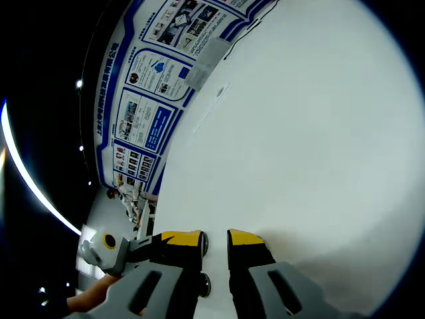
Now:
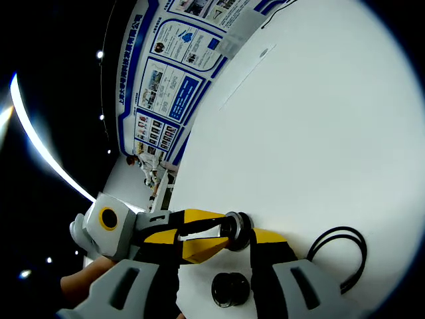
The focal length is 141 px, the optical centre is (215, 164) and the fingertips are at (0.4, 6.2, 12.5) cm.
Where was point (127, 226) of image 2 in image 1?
[123, 247]
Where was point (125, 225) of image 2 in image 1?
[121, 245]
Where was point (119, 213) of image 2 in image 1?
[116, 237]
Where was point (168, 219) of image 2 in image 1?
[151, 241]
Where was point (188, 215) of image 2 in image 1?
[162, 236]
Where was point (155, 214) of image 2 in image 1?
[142, 239]
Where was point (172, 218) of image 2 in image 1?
[152, 239]
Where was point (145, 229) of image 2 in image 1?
[136, 250]
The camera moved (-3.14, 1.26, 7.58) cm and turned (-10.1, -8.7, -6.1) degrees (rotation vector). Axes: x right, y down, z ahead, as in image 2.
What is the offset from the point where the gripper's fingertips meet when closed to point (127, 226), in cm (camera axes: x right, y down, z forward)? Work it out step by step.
In image 1: (123, 247)
Lens distortion: too large to triangulate
Depth ≈ 13.7 cm
Right of the camera ≈ -10.8 cm
Down from the camera ≈ 7.7 cm
Offset = (right, down, depth) - fingertips = (-10.8, 7.7, 13.7) - (0.4, 6.2, 12.5) = (-11.2, 1.5, 1.2) cm
Is that point where the fingertips would close? no
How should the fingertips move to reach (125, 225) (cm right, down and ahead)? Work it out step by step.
In image 1: (121, 245)
Lens distortion: too large to triangulate
Depth ≈ 13.1 cm
Right of the camera ≈ -10.7 cm
Down from the camera ≈ 7.2 cm
Offset = (right, down, depth) - fingertips = (-10.7, 7.2, 13.1) - (0.4, 6.2, 12.5) = (-11.1, 1.0, 0.6) cm
Is that point where the fingertips would close? no
